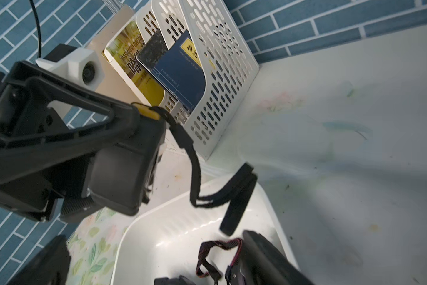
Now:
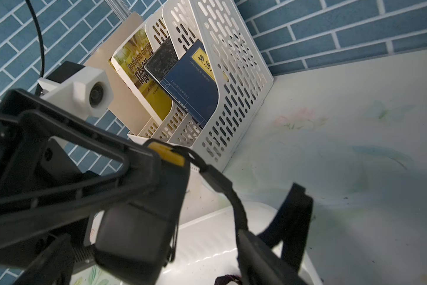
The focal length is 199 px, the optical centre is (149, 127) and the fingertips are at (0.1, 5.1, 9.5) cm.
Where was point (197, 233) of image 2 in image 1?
[185, 207]
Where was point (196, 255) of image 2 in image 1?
[185, 227]
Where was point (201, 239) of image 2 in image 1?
[189, 213]
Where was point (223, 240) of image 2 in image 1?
[209, 212]
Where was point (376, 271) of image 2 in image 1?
[334, 225]
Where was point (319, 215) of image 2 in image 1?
[291, 184]
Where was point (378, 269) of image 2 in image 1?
[336, 224]
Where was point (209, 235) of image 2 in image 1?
[195, 209]
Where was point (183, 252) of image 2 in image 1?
[173, 225]
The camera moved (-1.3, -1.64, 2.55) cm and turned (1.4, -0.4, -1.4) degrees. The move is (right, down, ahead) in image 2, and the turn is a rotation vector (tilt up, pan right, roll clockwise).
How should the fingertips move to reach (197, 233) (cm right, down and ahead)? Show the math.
In image 1: (185, 207)
Lens distortion: small
Corrected for the turn = (185, 207) rotated by (-1.4, 0.4, 1.4) degrees = (185, 214)
Shift in y = 214 - 233 = -19 px
Pixels from centre = 214 - 127 = 87 px
Depth = (focal length × move down - pixels from centre × move ahead) / shift = (199 × (-1.64) - 87 × 2.55) / (-19) = (-326.36 - 221.85) / (-19) = -548.21 / (-19) = 28.9 cm
Right of the camera ≈ 6.9 cm
Down from the camera ≈ 14.3 cm
From the fingertips = (right, down, depth) - fingertips = (6.9, 14.3, 28.9) - (0.1, 5.1, 9.5) = (6.8, 9.2, 19.4) cm
Between the fingers? no
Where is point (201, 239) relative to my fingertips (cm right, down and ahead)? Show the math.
In image 1: (189, 213)
Lens distortion: small
Corrected for the turn = (189, 213) rotated by (-1.4, 0.4, 1.4) degrees = (189, 220)
Shift in y = 220 - 239 = -19 px
Pixels from centre = 220 - 127 = 93 px
Depth = (focal length × move down - pixels from centre × move ahead) / shift = (199 × (-1.64) - 93 × 2.55) / (-19) = (-326.36 - 237.15) / (-19) = -563.51 / (-19) = 29.7 cm
Right of the camera ≈ 7.7 cm
Down from the camera ≈ 15.6 cm
From the fingertips = (right, down, depth) - fingertips = (7.7, 15.6, 29.7) - (0.1, 5.1, 9.5) = (7.6, 10.5, 20.2) cm
Between the fingers? no
